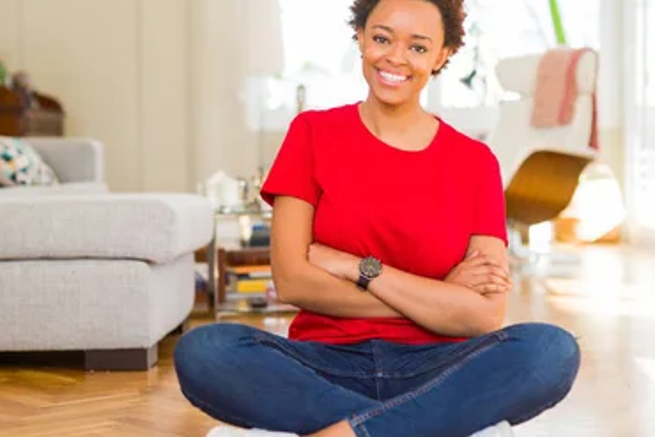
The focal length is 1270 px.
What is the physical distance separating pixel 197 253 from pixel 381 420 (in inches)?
123

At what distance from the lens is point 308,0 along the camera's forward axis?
8514 mm

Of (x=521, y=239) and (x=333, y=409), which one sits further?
(x=521, y=239)

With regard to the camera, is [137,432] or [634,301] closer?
[137,432]

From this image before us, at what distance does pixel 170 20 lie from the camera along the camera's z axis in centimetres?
844

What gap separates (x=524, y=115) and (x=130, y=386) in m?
3.82

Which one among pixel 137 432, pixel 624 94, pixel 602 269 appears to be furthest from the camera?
pixel 624 94

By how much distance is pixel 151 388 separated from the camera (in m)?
3.08

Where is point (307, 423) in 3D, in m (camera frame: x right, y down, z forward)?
(-0.03, 0.34, 2.09)

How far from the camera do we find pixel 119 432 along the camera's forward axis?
8.38ft

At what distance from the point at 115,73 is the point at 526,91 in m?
3.12

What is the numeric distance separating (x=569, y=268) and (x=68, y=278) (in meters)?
3.38

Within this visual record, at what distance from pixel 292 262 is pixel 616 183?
625cm

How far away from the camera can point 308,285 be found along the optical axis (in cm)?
216

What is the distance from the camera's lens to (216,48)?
843 cm

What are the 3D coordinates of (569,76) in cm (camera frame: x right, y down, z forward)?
(118, -69, 618)

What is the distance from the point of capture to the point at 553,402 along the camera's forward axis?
214 cm

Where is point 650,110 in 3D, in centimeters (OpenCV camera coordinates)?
(190, -64, 748)

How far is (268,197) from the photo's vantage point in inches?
88.4

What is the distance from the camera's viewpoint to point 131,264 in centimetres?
333

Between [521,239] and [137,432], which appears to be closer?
[137,432]

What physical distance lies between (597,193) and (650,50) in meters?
0.97

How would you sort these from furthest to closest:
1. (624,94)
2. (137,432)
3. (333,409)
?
1. (624,94)
2. (137,432)
3. (333,409)
